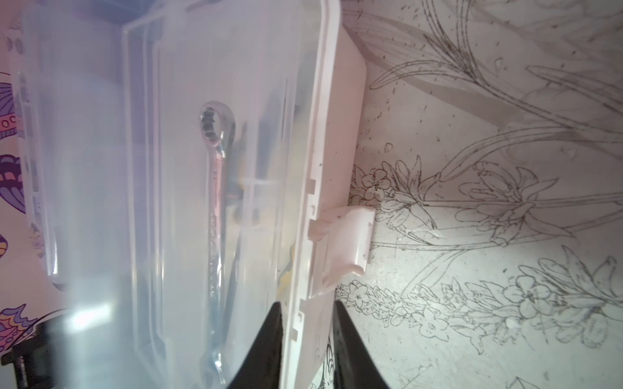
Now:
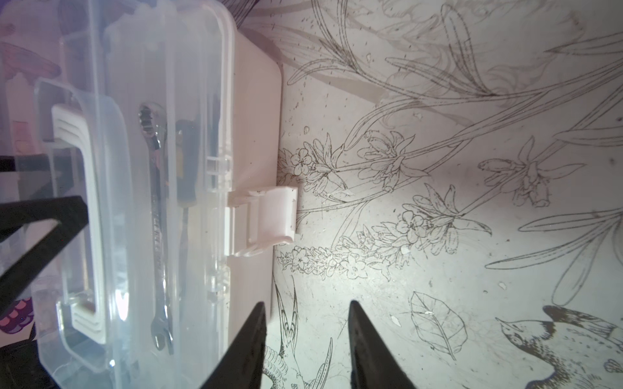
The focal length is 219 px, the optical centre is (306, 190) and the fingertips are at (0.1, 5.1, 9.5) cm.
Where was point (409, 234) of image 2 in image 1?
[524, 305]
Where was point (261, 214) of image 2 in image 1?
[336, 241]
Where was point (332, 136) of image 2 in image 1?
[424, 161]
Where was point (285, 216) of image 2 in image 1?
[357, 242]
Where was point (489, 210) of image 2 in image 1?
out of view
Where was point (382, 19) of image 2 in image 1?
[530, 10]
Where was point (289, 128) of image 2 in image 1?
[365, 142]
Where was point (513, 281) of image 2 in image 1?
out of view
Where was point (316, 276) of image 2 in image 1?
[377, 320]
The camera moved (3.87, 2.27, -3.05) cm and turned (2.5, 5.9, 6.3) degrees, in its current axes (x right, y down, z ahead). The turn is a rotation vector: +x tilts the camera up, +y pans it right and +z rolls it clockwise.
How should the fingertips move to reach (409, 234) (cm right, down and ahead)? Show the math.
Match in image 1: (524, 305)
Lens distortion: small
With the camera's turn undone = (524, 305) rotated by (-2.5, -5.9, -6.3) degrees = (497, 284)
Shift in x = 497 − 409 = 88 px
Pixels from centre = 497 − 306 = 191 px
Depth = (focal length × move right − pixels from centre × move ahead) / shift = (219 × 3.87 − 191 × (-3.05)) / 88 = (847.53 − (-582.55)) / 88 = 1430.08 / 88 = 16.3 cm
Right of the camera ≈ 7.7 cm
Down from the camera ≈ 3.0 cm
Offset = (right, down, depth) − fingertips = (7.7, 3.0, 16.3) − (0.1, 5.1, 9.5) = (7.6, -2.1, 6.8) cm
Between the fingers? no
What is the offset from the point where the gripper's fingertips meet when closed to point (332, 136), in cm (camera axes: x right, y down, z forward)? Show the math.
Match in image 1: (424, 161)
Lens distortion: small
With the camera's turn undone = (424, 161) rotated by (-2.5, -5.9, -6.3) degrees = (393, 161)
Shift in x = 393 − 332 = 61 px
Pixels from centre = 393 − 306 = 87 px
Depth = (focal length × move right − pixels from centre × move ahead) / shift = (219 × 3.87 − 87 × (-3.05)) / 61 = (847.53 − (-265.35)) / 61 = 1112.88 / 61 = 18.2 cm
Right of the camera ≈ 2.2 cm
Down from the camera ≈ -4.2 cm
Offset = (right, down, depth) − fingertips = (2.2, -4.2, 18.2) − (0.1, 5.1, 9.5) = (2.1, -9.3, 8.7) cm
Between the fingers? no
